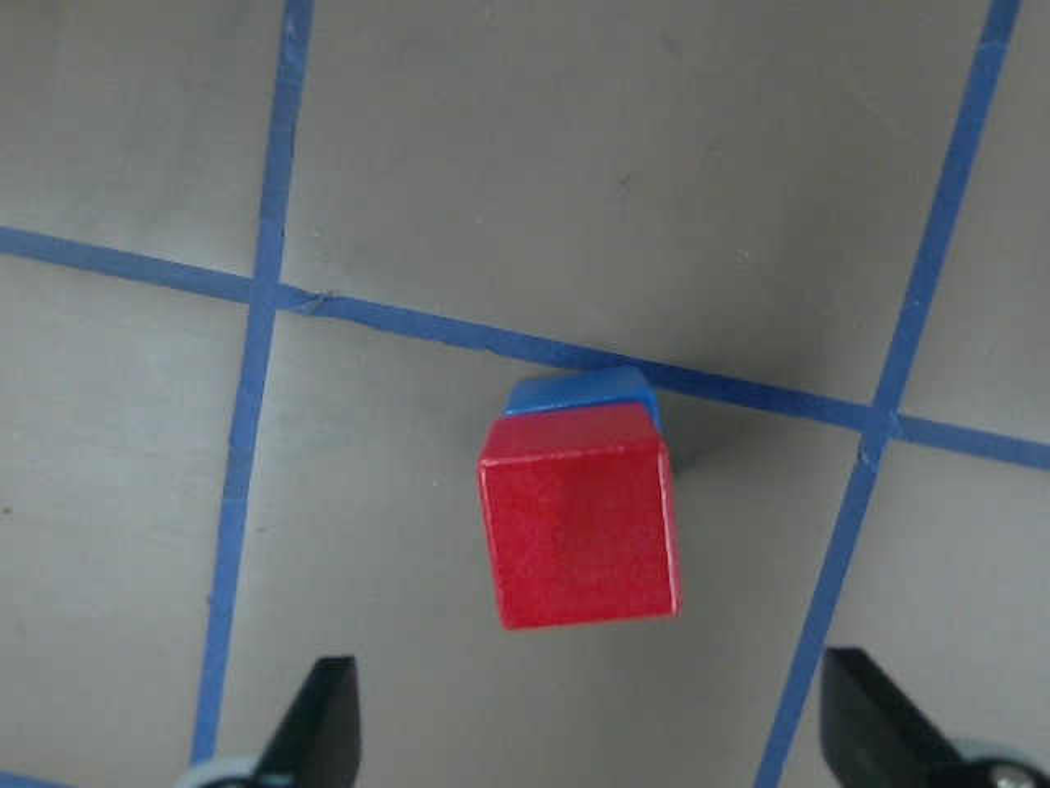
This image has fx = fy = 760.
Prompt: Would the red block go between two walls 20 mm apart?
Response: Nope.

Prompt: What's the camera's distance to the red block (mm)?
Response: 198 mm.

